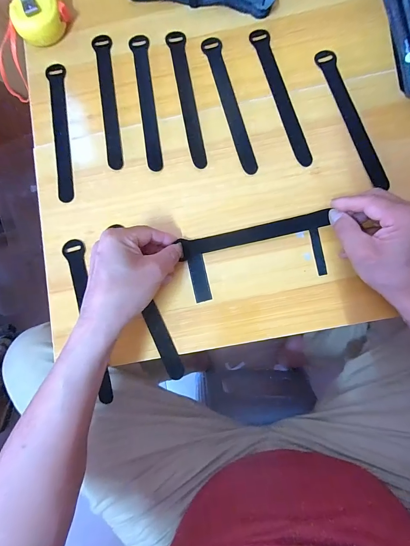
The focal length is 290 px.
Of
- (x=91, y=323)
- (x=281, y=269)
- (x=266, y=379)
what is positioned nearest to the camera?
(x=91, y=323)

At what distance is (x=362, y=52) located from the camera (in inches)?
14.34

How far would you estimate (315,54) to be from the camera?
36.9cm

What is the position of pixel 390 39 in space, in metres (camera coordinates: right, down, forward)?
(0.235, -0.296, 0.362)

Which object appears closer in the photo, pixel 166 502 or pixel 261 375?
pixel 166 502

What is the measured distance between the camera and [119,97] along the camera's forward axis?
0.38 meters

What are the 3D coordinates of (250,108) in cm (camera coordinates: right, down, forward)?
(5.8, -21.1, 36.5)

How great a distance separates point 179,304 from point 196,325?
0.03 meters

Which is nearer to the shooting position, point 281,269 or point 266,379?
point 281,269

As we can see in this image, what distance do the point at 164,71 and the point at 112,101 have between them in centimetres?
8.1

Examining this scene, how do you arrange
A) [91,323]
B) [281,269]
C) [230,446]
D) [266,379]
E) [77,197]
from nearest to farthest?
[91,323], [281,269], [77,197], [230,446], [266,379]

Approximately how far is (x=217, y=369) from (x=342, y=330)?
0.38 meters

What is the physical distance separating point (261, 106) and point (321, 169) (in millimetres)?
112

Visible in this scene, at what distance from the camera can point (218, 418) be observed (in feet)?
1.49

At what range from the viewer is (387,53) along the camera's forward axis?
36.0 cm

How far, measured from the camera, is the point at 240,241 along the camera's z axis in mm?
353

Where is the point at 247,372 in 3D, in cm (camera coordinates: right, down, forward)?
(12.0, 28.0, 79.8)

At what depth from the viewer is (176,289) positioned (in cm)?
34.3

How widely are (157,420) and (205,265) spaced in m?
0.24

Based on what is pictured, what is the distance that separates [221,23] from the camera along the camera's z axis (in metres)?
0.38

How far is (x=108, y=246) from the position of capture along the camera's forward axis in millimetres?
273

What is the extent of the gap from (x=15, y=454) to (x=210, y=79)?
457 millimetres
